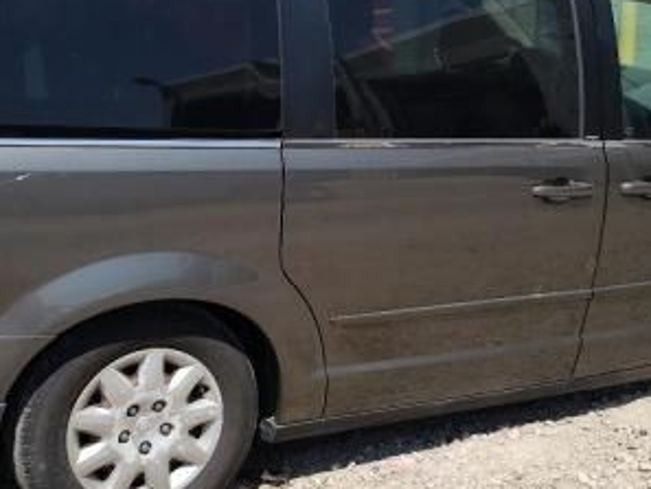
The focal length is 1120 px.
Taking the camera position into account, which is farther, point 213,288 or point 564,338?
point 564,338

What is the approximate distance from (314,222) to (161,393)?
0.70 m

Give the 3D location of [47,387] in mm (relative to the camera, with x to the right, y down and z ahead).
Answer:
(-799, 409, 3217)

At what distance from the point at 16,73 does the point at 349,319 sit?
132 cm

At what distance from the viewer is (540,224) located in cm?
396

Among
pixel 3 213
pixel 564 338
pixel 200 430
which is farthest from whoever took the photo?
pixel 564 338

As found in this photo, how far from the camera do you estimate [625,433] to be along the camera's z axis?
4.46 metres

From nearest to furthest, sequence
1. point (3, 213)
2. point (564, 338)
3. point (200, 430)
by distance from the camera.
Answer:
1. point (3, 213)
2. point (200, 430)
3. point (564, 338)

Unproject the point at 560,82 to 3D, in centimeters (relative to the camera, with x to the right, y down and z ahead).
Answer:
(84, -58, 403)

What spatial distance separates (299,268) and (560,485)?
1.31 metres

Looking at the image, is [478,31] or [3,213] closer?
[3,213]

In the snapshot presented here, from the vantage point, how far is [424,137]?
3.72 meters

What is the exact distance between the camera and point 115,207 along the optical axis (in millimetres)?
3163

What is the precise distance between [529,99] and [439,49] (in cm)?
41

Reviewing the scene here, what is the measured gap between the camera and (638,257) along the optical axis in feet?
14.0

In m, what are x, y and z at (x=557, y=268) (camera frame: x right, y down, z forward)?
(0.84, 0.09, 4.06)

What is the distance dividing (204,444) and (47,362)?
60 centimetres

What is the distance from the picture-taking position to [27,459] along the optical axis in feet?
10.7

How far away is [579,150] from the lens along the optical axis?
4025 millimetres

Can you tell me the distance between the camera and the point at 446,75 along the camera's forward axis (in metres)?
3.79

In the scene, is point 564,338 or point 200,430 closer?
point 200,430

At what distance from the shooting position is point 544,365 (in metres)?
4.21

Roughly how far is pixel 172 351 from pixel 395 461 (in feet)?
3.79
